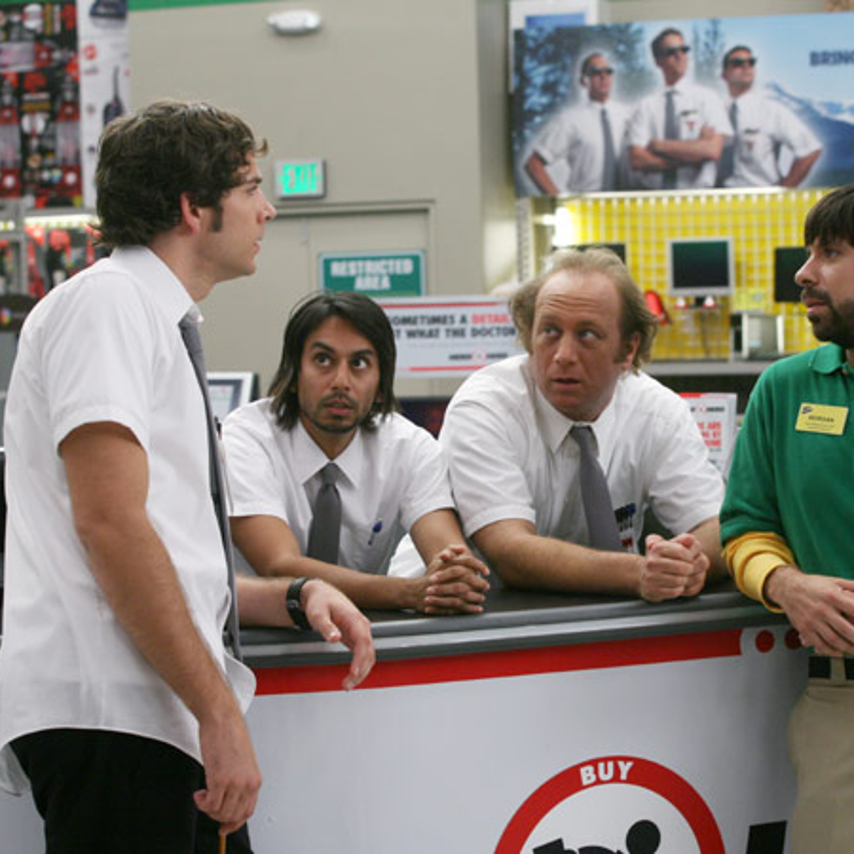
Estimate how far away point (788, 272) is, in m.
9.38
